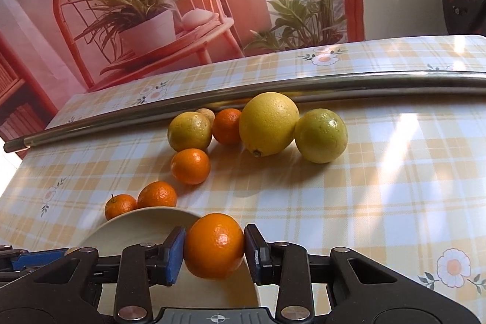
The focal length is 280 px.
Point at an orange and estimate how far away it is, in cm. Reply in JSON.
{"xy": [214, 251], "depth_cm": 11.8}
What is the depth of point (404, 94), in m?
0.237
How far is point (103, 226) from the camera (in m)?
0.240
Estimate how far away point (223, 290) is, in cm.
18.2
